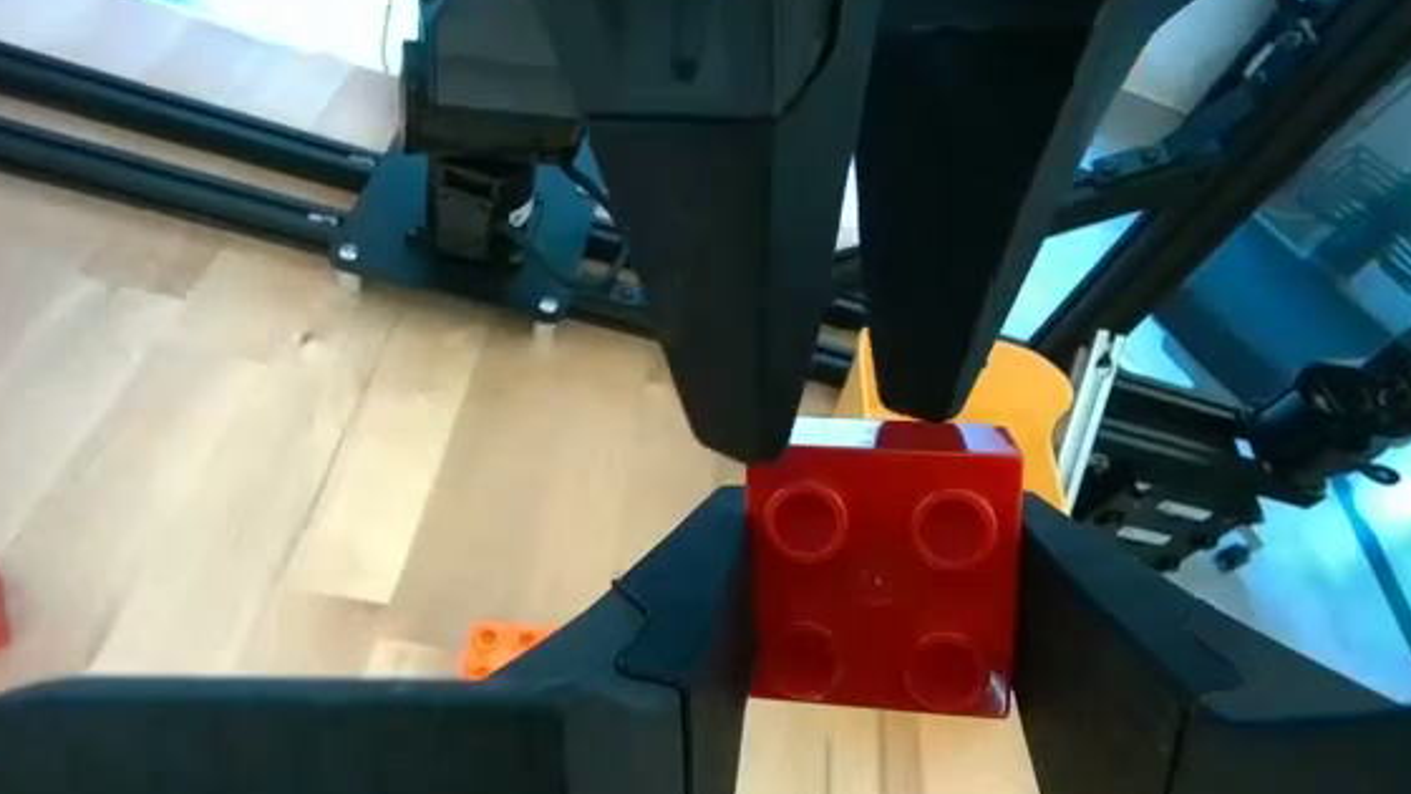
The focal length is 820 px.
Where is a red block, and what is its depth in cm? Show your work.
Location: (883, 505)
Endpoints: (875, 705), (888, 421)
Apparent span = √((888 - 875)² + (705 - 421)²) = 284 px
Real span ≈ 3.4 cm
Depth = focal length × real span / apparent span = 820 × 3.4 / 284 = 9.8 cm
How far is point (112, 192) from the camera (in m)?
0.427
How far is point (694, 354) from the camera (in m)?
0.090
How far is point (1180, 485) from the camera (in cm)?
60.8
